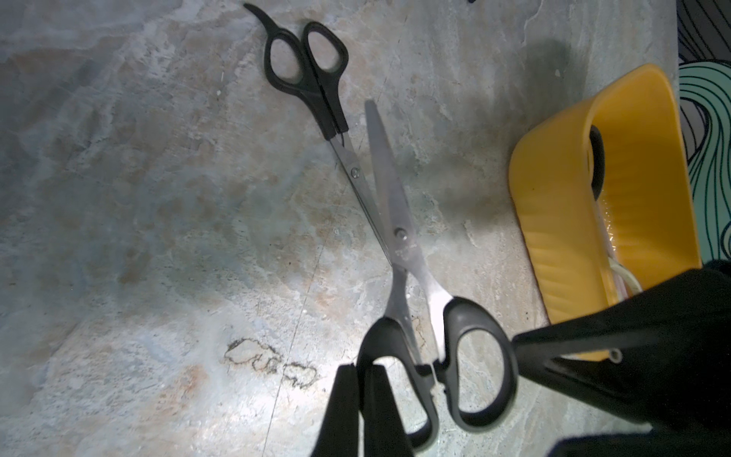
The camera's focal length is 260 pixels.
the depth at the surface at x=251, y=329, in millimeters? 148 millimeters
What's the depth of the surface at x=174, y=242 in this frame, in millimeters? 133 millimeters
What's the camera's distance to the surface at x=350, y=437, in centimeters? 6.3 centimeters
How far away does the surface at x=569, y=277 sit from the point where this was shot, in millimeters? 214 millimeters
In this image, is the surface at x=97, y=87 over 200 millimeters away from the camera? No
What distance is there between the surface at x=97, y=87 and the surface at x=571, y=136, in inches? 11.1 inches
